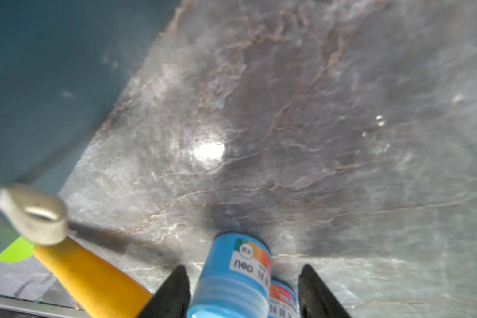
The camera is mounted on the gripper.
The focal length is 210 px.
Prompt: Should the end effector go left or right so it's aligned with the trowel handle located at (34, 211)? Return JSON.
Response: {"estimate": "left"}

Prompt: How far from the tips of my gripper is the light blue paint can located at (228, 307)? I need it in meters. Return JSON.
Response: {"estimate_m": 0.017}

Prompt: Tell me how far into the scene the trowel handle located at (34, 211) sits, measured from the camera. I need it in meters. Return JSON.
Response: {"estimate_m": 0.060}

